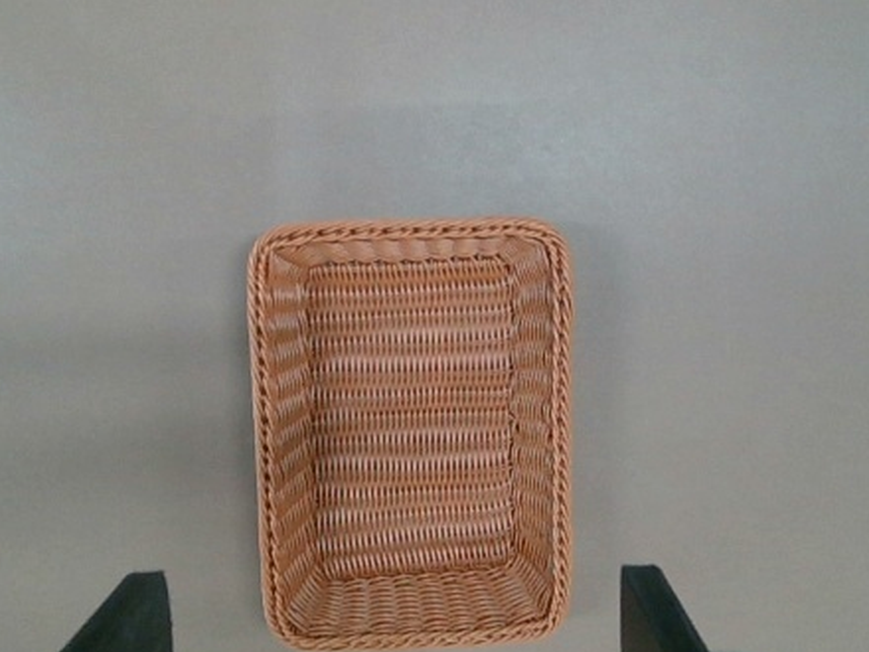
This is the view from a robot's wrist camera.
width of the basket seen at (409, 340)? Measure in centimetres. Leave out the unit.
24
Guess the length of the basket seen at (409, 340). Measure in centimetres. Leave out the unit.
34
